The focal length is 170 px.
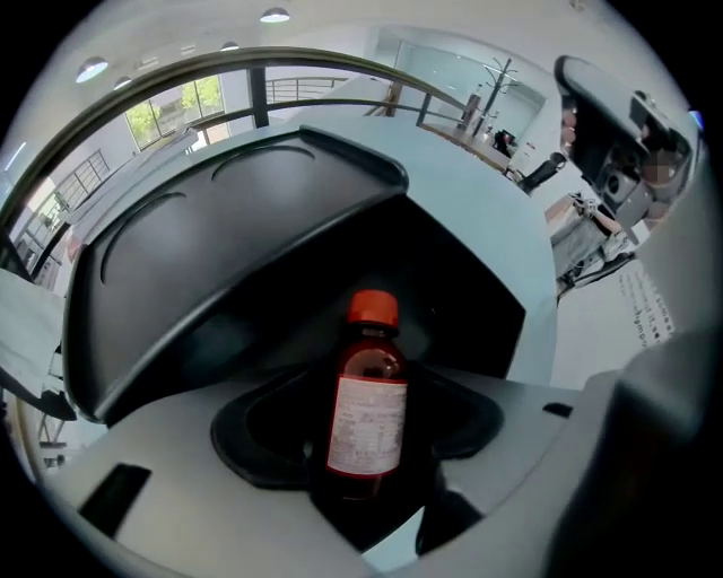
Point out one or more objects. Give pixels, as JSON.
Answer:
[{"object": "small brown bottle", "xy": [367, 412]}]

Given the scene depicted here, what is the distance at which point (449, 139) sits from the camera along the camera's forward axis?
2.800ft

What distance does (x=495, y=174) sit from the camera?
1.569ft

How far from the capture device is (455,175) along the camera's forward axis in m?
0.36

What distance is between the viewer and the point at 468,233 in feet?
0.77

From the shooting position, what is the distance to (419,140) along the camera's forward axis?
1.580 feet

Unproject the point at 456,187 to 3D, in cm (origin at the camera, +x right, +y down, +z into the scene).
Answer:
(21.1, -21.2, 31.4)

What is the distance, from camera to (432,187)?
28.9 cm

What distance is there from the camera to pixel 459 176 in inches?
14.11

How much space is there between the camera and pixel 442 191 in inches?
11.41
